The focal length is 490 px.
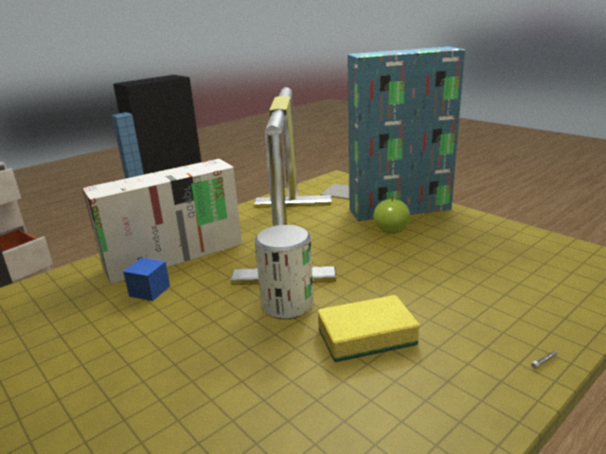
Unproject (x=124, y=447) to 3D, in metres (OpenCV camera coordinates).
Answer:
(-0.175, 0.217, 0.485)

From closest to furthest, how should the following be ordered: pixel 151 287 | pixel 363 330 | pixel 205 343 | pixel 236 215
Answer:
pixel 363 330 → pixel 205 343 → pixel 151 287 → pixel 236 215

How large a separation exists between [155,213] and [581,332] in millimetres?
616

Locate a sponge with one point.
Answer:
(367, 328)

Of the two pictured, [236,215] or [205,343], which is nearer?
[205,343]

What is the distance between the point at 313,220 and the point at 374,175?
14.6 cm

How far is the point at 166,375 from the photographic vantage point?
22.69 inches

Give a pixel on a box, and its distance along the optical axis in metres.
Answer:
[403,128], 0.882 metres

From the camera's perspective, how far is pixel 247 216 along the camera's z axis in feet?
3.254

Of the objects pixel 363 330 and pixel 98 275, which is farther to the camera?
pixel 98 275

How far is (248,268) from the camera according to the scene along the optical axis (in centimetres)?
79.9

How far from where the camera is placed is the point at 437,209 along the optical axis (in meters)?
0.963

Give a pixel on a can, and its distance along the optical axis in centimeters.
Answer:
(285,270), 63.0 centimeters

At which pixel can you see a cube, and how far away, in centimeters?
(147, 279), 70.8 centimeters

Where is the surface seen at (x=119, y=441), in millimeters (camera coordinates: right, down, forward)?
(-183, 214, 493)

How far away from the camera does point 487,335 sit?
61.5 centimetres

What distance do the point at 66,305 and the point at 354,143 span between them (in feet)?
1.777

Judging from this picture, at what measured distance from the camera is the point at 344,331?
586mm

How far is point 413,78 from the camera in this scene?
848 mm

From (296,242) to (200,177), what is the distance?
248 millimetres

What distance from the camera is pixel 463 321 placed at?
0.644 metres
